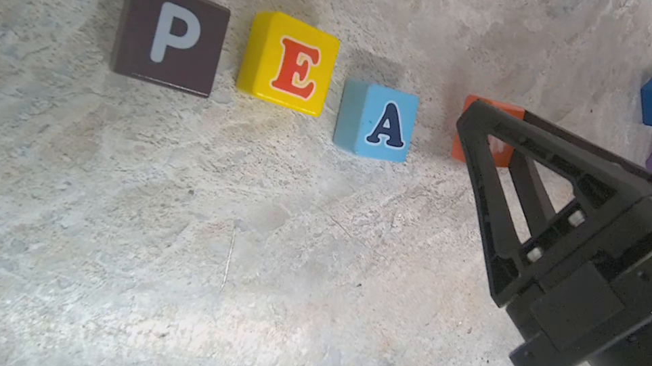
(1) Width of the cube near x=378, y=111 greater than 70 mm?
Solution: no
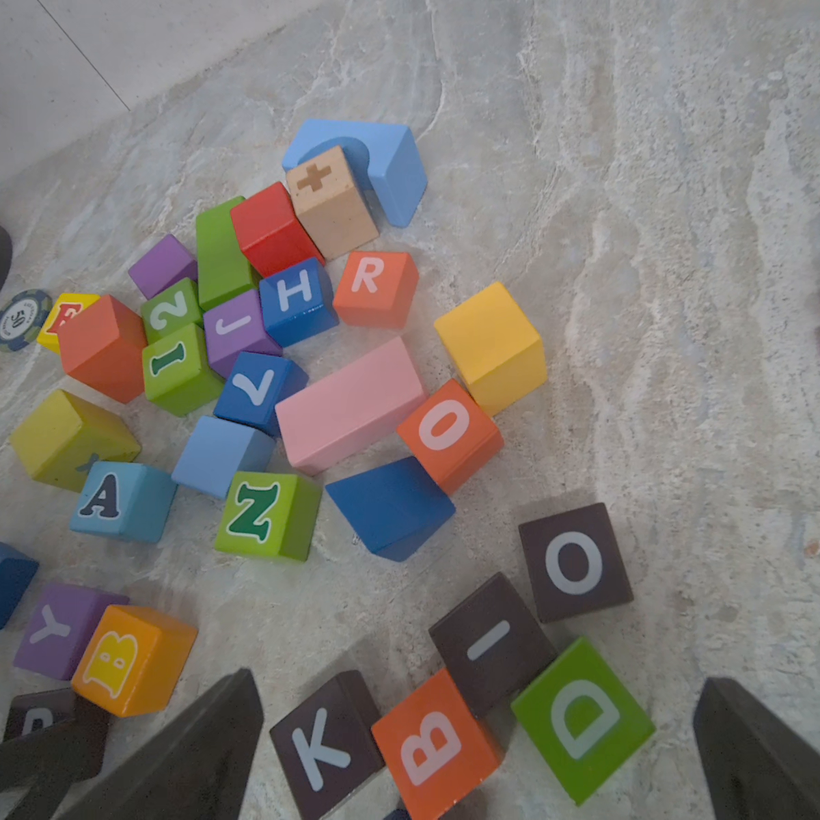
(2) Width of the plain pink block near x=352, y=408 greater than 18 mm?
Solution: yes
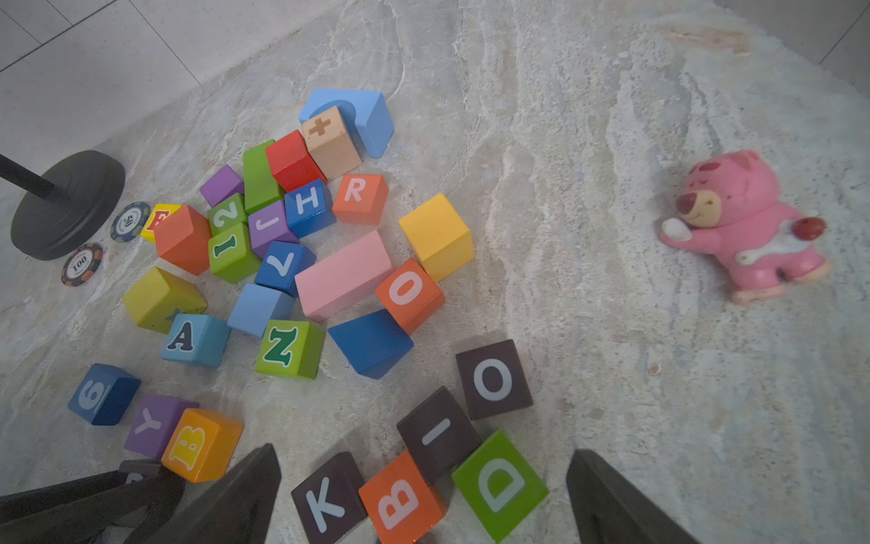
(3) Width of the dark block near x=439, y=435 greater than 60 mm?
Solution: no
